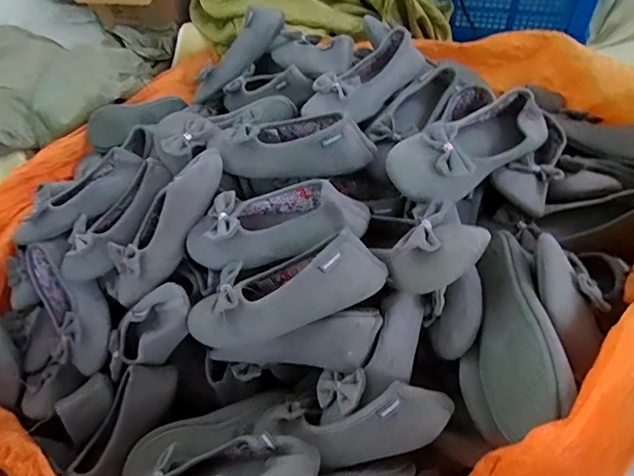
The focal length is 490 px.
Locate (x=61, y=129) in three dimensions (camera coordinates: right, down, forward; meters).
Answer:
(-0.574, -0.243, 1.125)

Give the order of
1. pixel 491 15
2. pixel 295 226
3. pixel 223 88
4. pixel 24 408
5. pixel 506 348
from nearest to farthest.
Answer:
1. pixel 506 348
2. pixel 295 226
3. pixel 24 408
4. pixel 223 88
5. pixel 491 15

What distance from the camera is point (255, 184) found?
688 mm

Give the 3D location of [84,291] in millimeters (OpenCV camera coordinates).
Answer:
(-344, 79, 740)

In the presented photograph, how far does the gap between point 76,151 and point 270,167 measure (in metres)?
0.623

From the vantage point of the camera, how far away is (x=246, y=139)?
0.659 meters

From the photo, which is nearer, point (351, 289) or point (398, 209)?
point (351, 289)

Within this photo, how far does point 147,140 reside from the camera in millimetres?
842

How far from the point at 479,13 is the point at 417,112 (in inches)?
30.10

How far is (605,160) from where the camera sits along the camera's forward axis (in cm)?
74.5

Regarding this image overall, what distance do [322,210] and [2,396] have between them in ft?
1.868

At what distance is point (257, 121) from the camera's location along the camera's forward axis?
69.4 centimetres

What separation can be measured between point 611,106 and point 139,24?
4.164 feet

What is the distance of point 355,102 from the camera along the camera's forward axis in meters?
0.701

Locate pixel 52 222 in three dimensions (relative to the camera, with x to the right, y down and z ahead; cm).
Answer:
(-41.3, -2.4, 78.2)

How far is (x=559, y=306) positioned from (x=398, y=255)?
0.547ft

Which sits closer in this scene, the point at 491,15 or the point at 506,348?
the point at 506,348

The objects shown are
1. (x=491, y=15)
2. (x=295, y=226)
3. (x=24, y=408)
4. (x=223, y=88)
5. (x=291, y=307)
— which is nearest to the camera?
(x=291, y=307)

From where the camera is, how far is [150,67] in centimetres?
132.7

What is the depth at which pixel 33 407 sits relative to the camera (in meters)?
0.739

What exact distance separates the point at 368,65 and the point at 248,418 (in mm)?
557

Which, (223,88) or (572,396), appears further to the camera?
(223,88)

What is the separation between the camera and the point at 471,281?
0.539m
